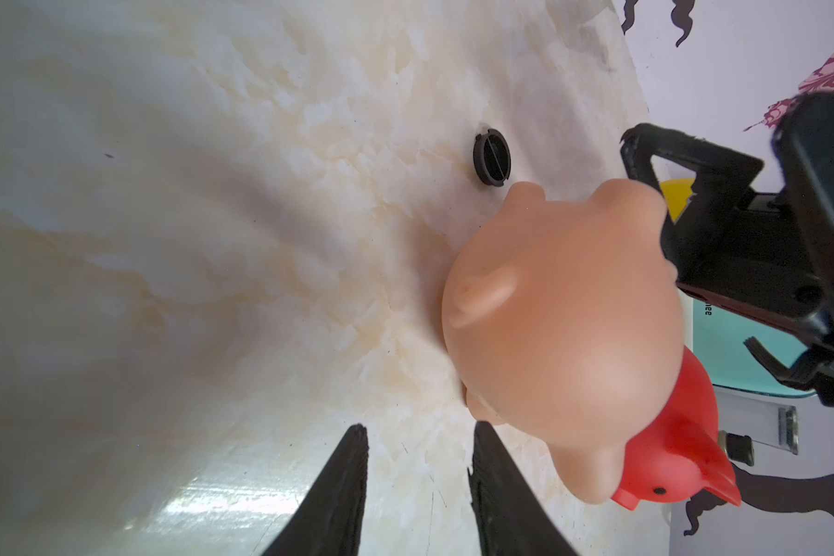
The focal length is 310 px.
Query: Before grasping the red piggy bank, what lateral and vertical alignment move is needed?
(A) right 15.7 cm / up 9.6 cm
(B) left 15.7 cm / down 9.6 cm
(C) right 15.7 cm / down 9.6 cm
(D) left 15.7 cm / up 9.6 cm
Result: C
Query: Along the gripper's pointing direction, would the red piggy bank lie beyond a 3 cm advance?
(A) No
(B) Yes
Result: B
